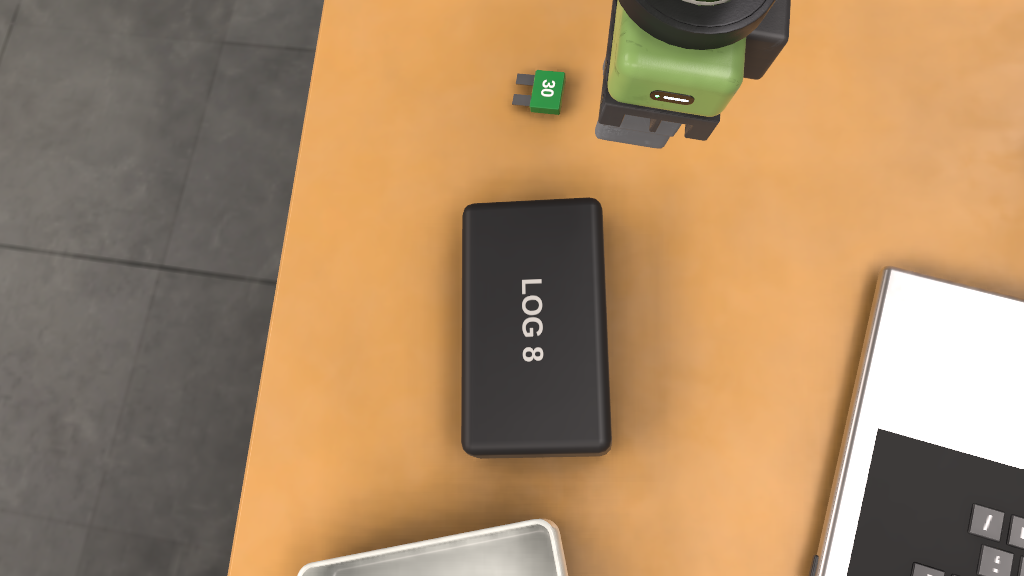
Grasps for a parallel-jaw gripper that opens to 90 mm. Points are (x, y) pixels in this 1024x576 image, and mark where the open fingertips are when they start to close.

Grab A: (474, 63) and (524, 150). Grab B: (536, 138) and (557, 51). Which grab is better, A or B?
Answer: B

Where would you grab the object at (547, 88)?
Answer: [[536, 130], [553, 58]]

